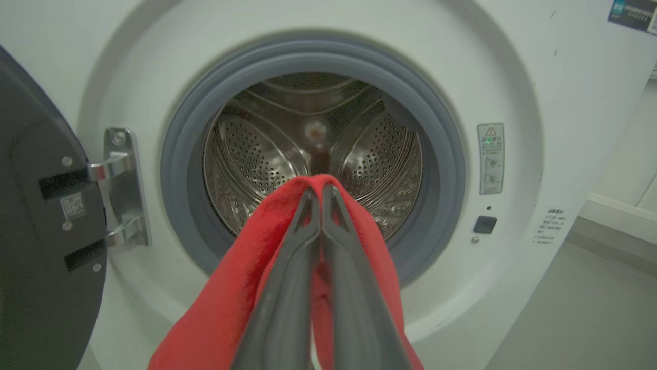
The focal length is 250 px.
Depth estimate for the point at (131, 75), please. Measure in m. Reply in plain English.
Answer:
Estimated at 0.234 metres.
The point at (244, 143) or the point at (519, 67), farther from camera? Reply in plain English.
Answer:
I'd go with the point at (244, 143).
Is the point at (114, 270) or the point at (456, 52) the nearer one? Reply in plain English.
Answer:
The point at (456, 52) is nearer.
